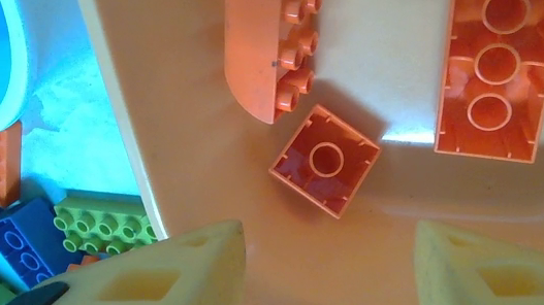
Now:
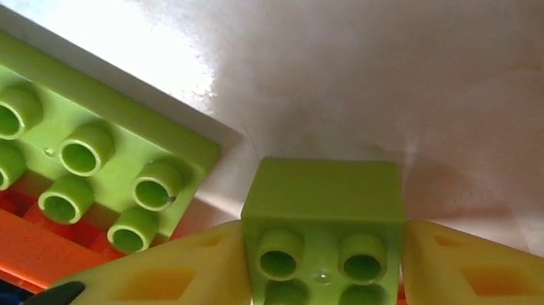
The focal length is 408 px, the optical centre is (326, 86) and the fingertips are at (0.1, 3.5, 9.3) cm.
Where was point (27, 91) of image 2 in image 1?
[86, 214]
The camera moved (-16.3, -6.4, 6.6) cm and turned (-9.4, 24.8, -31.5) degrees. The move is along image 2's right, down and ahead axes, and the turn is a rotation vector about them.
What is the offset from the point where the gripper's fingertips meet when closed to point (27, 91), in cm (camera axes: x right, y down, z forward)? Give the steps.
Same point in image 1: (86, 214)
Lens distortion: small
Without the rotation = (86, 214) rotated by (9.4, -24.8, 31.5) degrees = (-284, -87)
Disparity in x = -284 - 27 = -311 px
Pixels from centre = -284 - 326 = -610 px
Depth = (focal length * move right - pixels from centre * move ahead) / disparity = (408 * (-16.3) - (-610) * 6.6) / (-311) = (-6650.4 - (-4026)) / (-311) = -2624.4 / (-311) = 8.4 cm
Right of the camera = (x - centre x) * depth / focal length = (27 - 326) * 8.4 / 408 = -6.2 cm
Down from the camera = (y - centre y) * depth / focal length = (91 - 86) * 8.4 / 408 = 0.1 cm
From the fingertips = (right, down, depth) - fingertips = (-6.2, 0.1, 8.4) - (0.1, 3.5, 9.3) = (-6.3, -3.4, -0.9) cm
Would closing now pinch that exact spot? no
